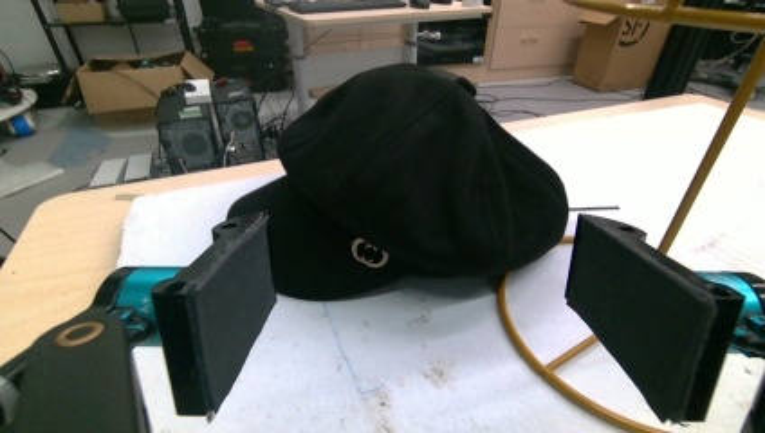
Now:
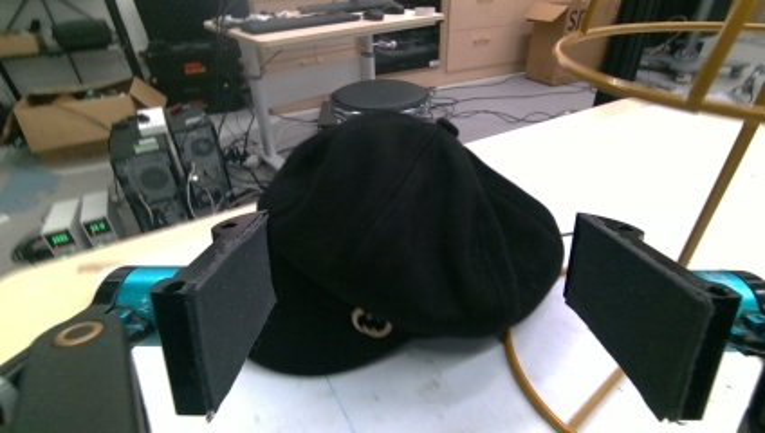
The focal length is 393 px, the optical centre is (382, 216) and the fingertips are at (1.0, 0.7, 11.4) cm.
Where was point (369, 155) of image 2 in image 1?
[383, 97]
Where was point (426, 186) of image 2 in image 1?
[436, 134]
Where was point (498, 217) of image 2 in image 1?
[503, 170]
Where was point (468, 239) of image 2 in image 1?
[469, 183]
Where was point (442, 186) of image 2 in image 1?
[451, 135]
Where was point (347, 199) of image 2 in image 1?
[358, 134]
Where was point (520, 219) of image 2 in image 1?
[526, 177]
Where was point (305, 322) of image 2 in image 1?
[309, 247]
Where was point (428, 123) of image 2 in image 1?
[448, 80]
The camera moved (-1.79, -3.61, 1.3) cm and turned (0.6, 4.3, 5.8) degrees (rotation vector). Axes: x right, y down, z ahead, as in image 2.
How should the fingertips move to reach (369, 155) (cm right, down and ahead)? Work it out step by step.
Match in image 1: (383, 97)
Lens distortion: small
With the camera's turn undone = (383, 97) rotated by (-0.6, -4.3, -5.8) degrees = (342, 103)
Disparity in y = 103 - 155 = -52 px
Pixels from centre = 103 - 216 = -113 px
Depth = (focal length * move down - pixels from centre * move ahead) / disparity = (393 * (-3.61) - (-113) * 1.3) / (-52) = (-1418.73 - (-146.9)) / (-52) = -1271.83 / (-52) = 24.5 cm
Right of the camera = (x - centre x) * depth / focal length = (369 - 382) * 24.5 / 393 = -0.8 cm
Down from the camera = (y - centre y) * depth / focal length = (155 - 216) * 24.5 / 393 = -3.8 cm
Offset = (right, down, depth) - fingertips = (-0.8, -3.8, 24.5) - (1.0, 0.7, 11.4) = (-1.8, -4.5, 13.1) cm
Between the fingers? no
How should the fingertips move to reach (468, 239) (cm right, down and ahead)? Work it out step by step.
Match in image 1: (469, 183)
Lens distortion: small
With the camera's turn undone = (469, 183) rotated by (-0.6, -4.3, -5.8) degrees = (435, 181)
Disparity in y = 181 - 239 = -58 px
Pixels from centre = 181 - 216 = -35 px
Depth = (focal length * move down - pixels from centre * move ahead) / disparity = (393 * (-3.61) - (-35) * 1.3) / (-58) = (-1418.73 - (-45.5)) / (-58) = -1373.23 / (-58) = 23.7 cm
Right of the camera = (x - centre x) * depth / focal length = (468 - 382) * 23.7 / 393 = 5.2 cm
Down from the camera = (y - centre y) * depth / focal length = (239 - 216) * 23.7 / 393 = 1.4 cm
Offset = (right, down, depth) - fingertips = (5.2, 1.4, 23.7) - (1.0, 0.7, 11.4) = (4.2, 0.7, 12.3) cm
Between the fingers? no
